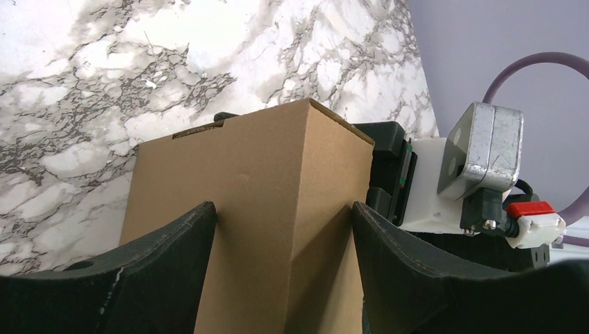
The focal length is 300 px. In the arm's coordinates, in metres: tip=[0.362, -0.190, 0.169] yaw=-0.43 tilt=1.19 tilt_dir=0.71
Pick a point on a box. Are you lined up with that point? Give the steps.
Box: at (275, 163)
Going straight down, the gripper lands at: (282, 208)
Offset right in the picture ≈ -0.018 m
Offset up in the picture ≈ 0.019 m
Picture right, in the arm's axes = (cos(yaw), sin(yaw)) = (cos(-0.43), sin(-0.43)) = (0.909, -0.417)
Picture up, in the arm's axes = (-sin(yaw), cos(yaw)) = (0.417, 0.909)
Move = offset right × picture right + offset up × picture up = -0.018 × (0.909, -0.417) + 0.019 × (0.417, 0.909) = (-0.008, 0.025) m
Goal = tip + move = (0.362, -0.190) + (-0.008, 0.025) = (0.354, -0.165) m
Distance to move = √((-0.008)² + 0.025²) = 0.026 m
Lined up (within 0.02 m)? 0.026 ≥ 0.02, so no
